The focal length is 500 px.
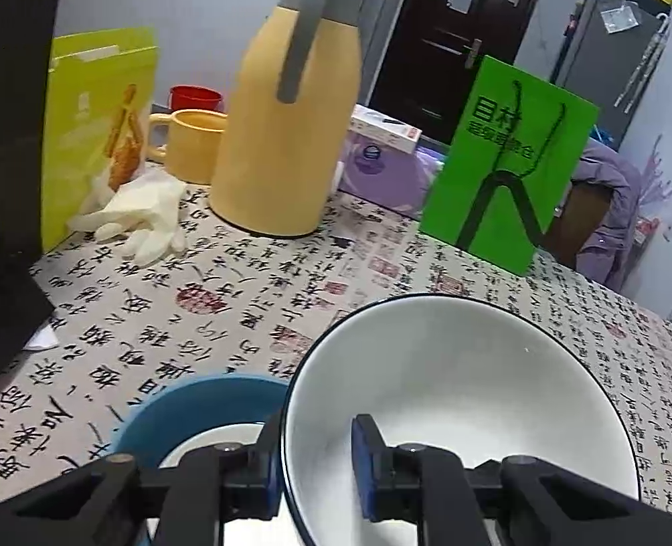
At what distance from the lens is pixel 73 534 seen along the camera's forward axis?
0.196 ft

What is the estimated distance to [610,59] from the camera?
103.07 inches

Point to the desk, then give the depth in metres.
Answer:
(260, 292), 0.478 metres

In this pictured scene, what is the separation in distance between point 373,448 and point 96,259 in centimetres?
41.0

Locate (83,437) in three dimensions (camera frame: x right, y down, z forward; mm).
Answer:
(-163, 105, 282)

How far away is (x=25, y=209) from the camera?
14.44 inches

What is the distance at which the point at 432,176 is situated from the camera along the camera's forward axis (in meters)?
0.722

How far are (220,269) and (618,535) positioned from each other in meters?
0.463

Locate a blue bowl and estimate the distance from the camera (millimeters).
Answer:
(199, 406), 267 millimeters

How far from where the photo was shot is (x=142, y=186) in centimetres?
52.1

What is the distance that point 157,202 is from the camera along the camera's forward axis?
49.9cm

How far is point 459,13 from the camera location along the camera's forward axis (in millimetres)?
4313

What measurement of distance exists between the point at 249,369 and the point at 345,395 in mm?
246

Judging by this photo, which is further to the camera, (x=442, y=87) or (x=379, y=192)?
(x=442, y=87)

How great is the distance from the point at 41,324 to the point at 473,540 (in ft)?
1.224

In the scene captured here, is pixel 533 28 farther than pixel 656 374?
Yes

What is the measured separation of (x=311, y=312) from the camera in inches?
18.77

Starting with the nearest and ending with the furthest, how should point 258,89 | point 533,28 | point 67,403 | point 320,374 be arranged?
point 320,374 < point 67,403 < point 258,89 < point 533,28

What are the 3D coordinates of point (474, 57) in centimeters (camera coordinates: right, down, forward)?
(135.8, -212.2, 446.1)
